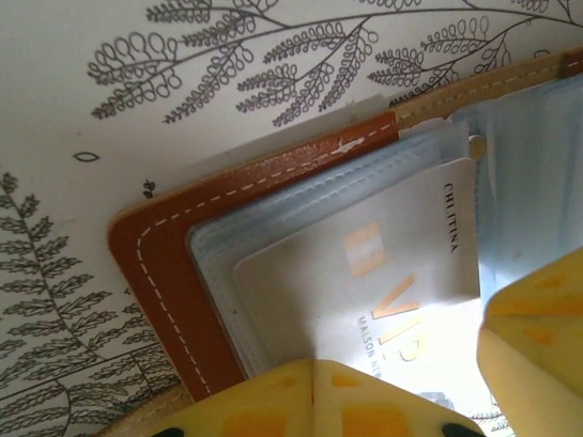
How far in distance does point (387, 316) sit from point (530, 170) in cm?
5.3

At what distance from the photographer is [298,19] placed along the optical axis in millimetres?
71

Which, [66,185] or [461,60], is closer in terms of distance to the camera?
[66,185]

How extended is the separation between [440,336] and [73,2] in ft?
0.345

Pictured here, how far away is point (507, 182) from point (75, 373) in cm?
10.5

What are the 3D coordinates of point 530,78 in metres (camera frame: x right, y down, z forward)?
(0.056, -0.033, 0.097)

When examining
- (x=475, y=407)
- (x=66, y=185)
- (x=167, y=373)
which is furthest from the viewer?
(x=475, y=407)

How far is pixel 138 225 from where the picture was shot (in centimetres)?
7.1

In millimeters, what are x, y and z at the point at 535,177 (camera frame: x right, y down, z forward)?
(63, -11, 106)

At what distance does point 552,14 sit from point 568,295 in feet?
0.210

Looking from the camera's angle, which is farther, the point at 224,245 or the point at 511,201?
the point at 511,201

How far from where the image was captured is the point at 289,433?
2.44 inches

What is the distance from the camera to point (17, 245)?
0.216 ft

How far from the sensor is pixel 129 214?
0.230ft

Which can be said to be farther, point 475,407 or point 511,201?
point 475,407

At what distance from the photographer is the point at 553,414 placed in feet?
0.218

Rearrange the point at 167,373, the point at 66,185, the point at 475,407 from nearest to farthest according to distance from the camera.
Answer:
the point at 66,185
the point at 167,373
the point at 475,407

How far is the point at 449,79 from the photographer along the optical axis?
3.50 inches

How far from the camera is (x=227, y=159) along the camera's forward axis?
75 millimetres

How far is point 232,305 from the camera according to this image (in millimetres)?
80

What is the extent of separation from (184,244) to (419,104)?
5.5 centimetres

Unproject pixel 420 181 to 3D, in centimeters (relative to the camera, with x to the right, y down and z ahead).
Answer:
(2.8, -0.8, 8.9)
